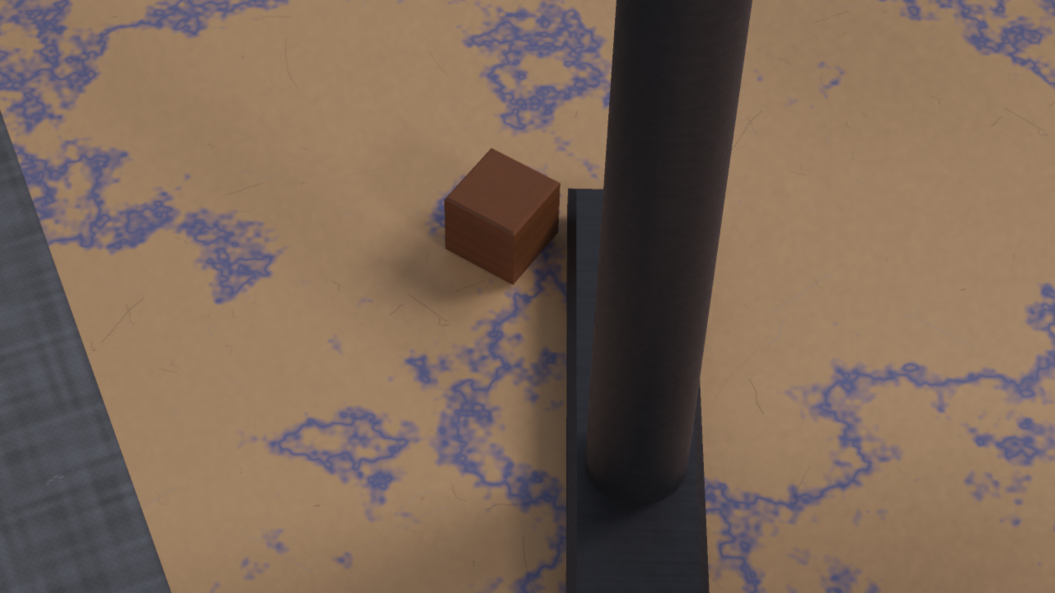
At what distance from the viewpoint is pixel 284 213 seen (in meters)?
0.522

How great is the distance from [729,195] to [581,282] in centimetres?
5.4

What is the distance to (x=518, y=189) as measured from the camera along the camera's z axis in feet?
1.647

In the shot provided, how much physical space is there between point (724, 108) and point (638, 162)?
1.9 cm

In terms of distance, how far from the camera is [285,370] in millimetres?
493

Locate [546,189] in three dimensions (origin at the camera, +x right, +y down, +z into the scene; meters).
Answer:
(0.005, -0.025, 0.502)

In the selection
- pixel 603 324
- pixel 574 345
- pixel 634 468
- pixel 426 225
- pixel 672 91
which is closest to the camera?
pixel 672 91

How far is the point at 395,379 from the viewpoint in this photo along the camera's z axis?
492 mm

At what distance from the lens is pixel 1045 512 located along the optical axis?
47.3 cm

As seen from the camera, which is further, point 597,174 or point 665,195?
point 597,174

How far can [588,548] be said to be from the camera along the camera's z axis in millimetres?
451

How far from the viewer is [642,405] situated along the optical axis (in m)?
0.428

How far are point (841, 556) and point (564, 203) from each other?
11.7 centimetres

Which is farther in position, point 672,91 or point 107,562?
point 107,562

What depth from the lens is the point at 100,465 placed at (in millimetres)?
477

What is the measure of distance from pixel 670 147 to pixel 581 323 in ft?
0.414

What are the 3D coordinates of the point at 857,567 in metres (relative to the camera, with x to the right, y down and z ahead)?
(0.072, 0.059, 0.463)
